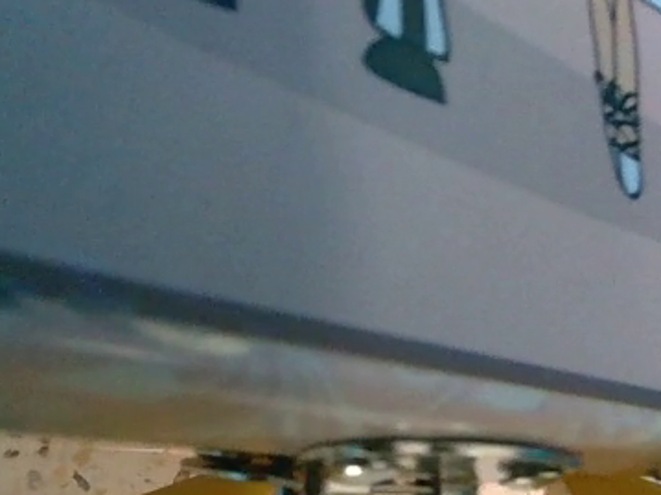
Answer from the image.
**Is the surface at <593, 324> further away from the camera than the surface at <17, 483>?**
No

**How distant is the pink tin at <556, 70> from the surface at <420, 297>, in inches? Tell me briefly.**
Roughly 0.9 inches.

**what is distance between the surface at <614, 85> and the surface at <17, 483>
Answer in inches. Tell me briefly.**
I get 3.7 inches.

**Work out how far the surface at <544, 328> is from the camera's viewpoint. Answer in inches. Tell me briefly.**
I'd estimate 1.8 inches.

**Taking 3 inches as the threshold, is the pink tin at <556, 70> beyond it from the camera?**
No

